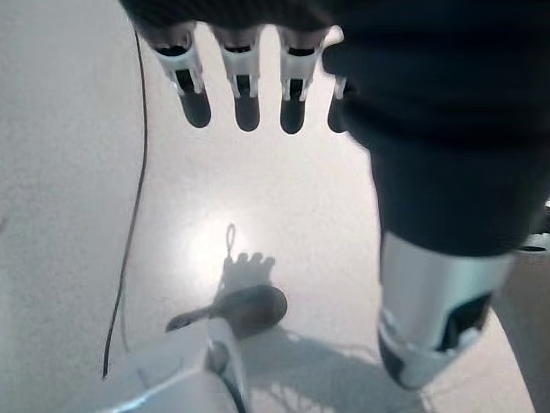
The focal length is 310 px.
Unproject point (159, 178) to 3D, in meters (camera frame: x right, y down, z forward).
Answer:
(-0.212, -0.050, 0.587)

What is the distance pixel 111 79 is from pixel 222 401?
0.63 metres

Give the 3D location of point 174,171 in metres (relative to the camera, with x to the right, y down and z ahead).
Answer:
(-0.187, -0.064, 0.596)

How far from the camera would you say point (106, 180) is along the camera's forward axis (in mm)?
571

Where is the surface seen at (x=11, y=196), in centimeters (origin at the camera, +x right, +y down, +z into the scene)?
(-44.5, -1.5, 53.9)

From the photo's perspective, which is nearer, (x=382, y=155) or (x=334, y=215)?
(x=382, y=155)

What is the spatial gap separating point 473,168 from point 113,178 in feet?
1.99

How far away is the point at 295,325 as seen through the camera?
0.52 metres

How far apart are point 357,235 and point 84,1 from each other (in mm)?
734

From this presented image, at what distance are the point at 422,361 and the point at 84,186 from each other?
606mm

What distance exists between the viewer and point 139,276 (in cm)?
52.0

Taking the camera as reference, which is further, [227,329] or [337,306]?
[337,306]

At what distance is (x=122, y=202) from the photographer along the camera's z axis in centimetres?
56.1

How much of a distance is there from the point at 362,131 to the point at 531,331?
759 mm

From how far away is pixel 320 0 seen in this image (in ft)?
0.24

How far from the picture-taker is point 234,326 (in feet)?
1.67

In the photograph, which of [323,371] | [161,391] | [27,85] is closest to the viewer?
[161,391]

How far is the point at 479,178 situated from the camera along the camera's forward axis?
0.220 feet

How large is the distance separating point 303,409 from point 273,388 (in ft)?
0.20

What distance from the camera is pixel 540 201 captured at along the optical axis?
7.1cm

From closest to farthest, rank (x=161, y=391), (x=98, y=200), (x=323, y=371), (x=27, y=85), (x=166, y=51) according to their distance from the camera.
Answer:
1. (x=166, y=51)
2. (x=161, y=391)
3. (x=323, y=371)
4. (x=98, y=200)
5. (x=27, y=85)

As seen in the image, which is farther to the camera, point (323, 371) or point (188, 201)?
point (188, 201)

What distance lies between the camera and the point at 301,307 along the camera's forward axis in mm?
535
